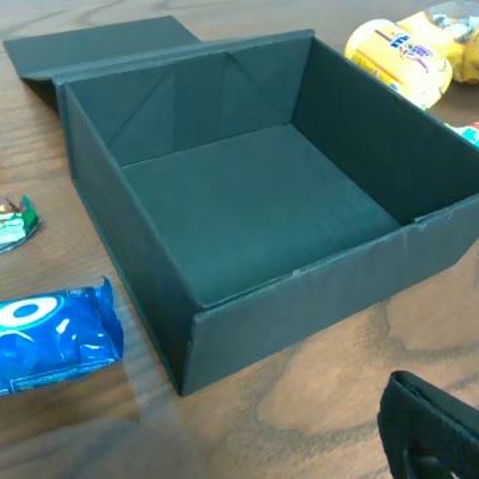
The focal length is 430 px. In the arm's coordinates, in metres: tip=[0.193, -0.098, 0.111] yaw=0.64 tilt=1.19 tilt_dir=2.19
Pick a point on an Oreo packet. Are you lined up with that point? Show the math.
Oreo packet: at (35, 339)
Going straight down, the gripper lands: below the image
Offset right in the image ≈ -0.061 m
Offset up in the image ≈ 0.059 m
Image right, in the arm's axes = (cos(yaw), sin(yaw)) = (cos(0.64), sin(0.64)) = (0.802, 0.597)
Image up, in the arm's axes = (-sin(yaw), cos(yaw)) = (-0.597, 0.802)
Move = offset right × image right + offset up × image up = -0.061 × (0.802, 0.597) + 0.059 × (-0.597, 0.802) = (-0.084, 0.011) m
Target = tip + move = (0.193, -0.098) + (-0.084, 0.011) = (0.109, -0.087) m
Length of the move = √((-0.084)² + 0.011²) = 0.085 m
Lined up (within 0.02 m)? 0.085 ≥ 0.02, so no
